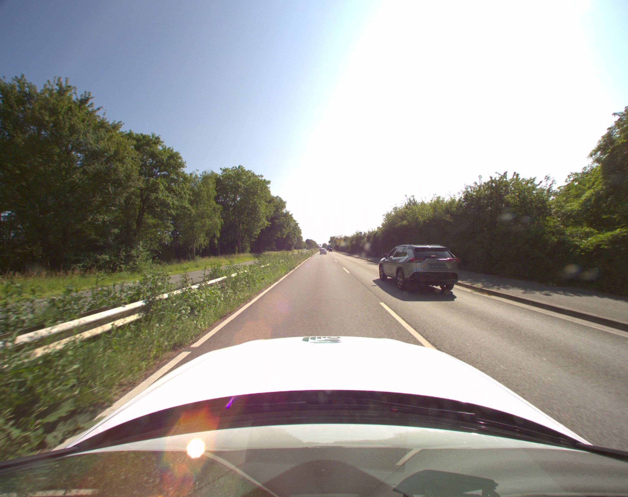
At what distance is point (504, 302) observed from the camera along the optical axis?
21.7 feet

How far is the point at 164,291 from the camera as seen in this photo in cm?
437

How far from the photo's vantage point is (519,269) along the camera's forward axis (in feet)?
32.8

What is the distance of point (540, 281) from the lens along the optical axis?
8.83 m

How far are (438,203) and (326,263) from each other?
11.2m

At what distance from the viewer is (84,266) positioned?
51.6 feet

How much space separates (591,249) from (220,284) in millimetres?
11613

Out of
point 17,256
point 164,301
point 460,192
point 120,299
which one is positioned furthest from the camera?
point 17,256

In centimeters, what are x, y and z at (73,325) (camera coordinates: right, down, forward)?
(-294, 92, 282)

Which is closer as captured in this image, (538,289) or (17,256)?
(538,289)

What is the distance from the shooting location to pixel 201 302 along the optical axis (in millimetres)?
4875

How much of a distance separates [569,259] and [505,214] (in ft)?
13.3

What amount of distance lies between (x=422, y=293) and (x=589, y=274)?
5277mm

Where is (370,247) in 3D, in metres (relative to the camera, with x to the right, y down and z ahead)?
(9.01, 0.10, 40.40)

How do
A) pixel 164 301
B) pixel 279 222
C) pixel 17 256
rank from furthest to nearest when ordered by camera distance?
1. pixel 279 222
2. pixel 17 256
3. pixel 164 301

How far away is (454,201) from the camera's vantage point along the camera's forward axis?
47.4ft

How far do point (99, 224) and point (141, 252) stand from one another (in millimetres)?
4936

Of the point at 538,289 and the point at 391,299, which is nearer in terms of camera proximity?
the point at 391,299

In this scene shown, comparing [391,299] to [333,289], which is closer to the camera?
[391,299]

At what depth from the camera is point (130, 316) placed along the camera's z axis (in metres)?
3.78

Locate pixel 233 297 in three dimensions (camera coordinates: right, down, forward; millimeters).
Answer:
(-2303, 1340, 6381)

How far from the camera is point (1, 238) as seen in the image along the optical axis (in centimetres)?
2383

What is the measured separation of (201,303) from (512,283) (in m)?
10.5
